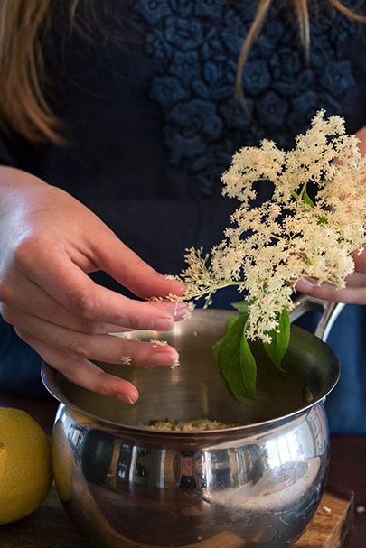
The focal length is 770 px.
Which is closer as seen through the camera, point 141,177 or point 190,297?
point 190,297

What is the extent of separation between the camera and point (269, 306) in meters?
0.55

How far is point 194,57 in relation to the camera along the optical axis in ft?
2.90

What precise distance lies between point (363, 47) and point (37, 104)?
1.27 feet

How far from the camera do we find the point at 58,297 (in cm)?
56

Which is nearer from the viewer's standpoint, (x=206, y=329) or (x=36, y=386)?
(x=206, y=329)

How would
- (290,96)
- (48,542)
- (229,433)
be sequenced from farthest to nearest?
(290,96), (48,542), (229,433)

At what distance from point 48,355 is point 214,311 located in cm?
17

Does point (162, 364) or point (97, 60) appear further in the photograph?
point (97, 60)

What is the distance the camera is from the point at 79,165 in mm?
949

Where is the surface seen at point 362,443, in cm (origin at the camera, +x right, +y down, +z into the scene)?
(20, 19, 86)

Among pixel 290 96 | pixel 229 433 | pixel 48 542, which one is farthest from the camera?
pixel 290 96

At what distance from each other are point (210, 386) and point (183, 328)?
64mm

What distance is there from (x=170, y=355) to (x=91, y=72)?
1.57ft

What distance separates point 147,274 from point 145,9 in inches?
16.3

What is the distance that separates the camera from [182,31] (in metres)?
0.87

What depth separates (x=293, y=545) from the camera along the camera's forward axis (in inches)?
25.3

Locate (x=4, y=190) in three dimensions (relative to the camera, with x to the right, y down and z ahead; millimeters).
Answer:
(-160, -76, 702)

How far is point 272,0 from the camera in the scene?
868mm

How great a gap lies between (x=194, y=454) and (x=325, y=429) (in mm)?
129

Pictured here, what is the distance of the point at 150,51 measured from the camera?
88 centimetres

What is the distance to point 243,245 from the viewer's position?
57 cm

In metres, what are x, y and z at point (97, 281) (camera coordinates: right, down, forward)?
(-0.10, 0.01, 0.92)
